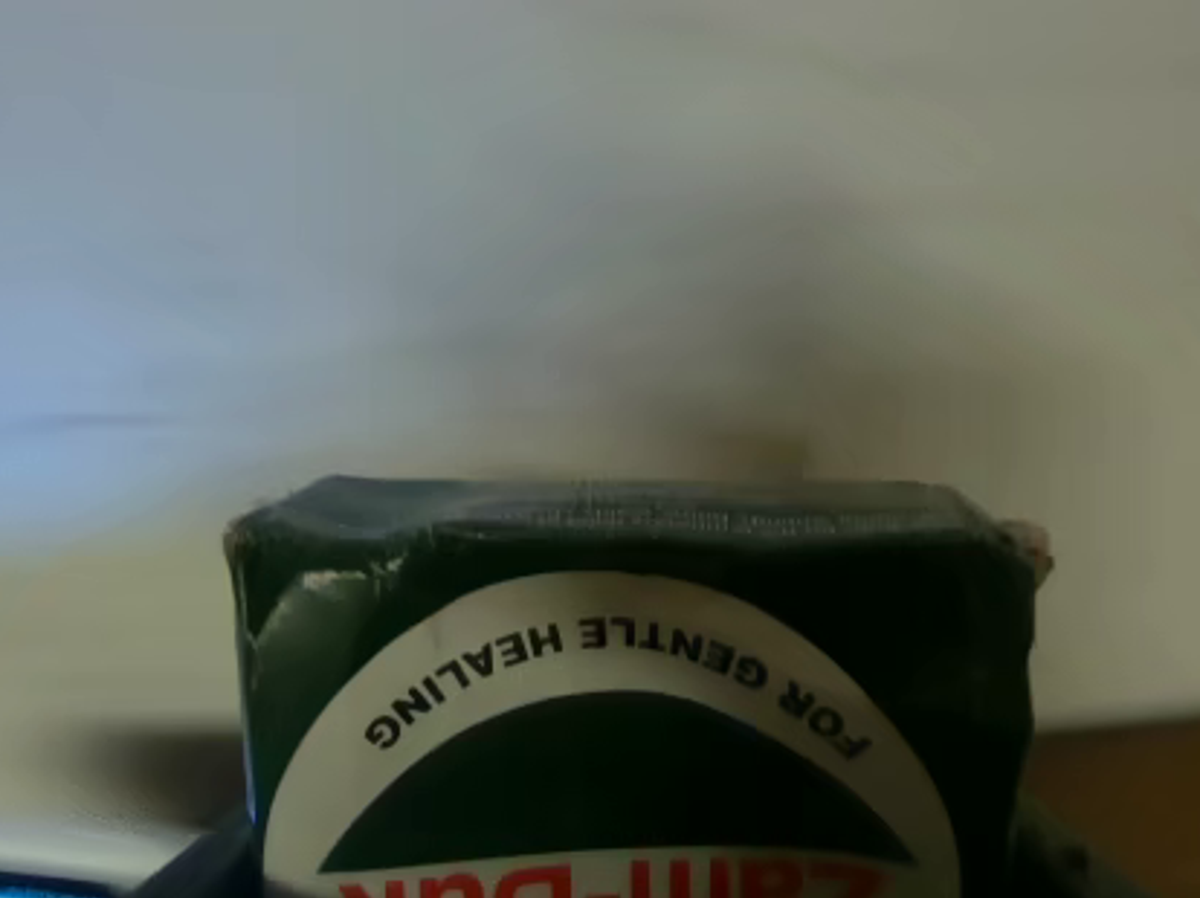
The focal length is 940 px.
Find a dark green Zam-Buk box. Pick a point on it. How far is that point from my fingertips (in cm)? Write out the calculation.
Where the fingertips would meet: pixel (606, 863), depth ≈ 9.5 cm
Dark green Zam-Buk box: pixel (639, 705), depth ≈ 7.2 cm
Forward = object depth - fingertip depth = 7.2 - 9.5 = -2.3 cm
Right of the fingertips ≈ 0.3 cm
Down from the fingertips ≈ -2.0 cm
Distance = √(forward² + right² + down²) = √((-2.3)² + 0.3² + (-2.0)²) = 3.1 cm
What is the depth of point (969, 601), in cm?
7.2
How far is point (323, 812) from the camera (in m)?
0.074
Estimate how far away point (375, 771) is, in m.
0.073
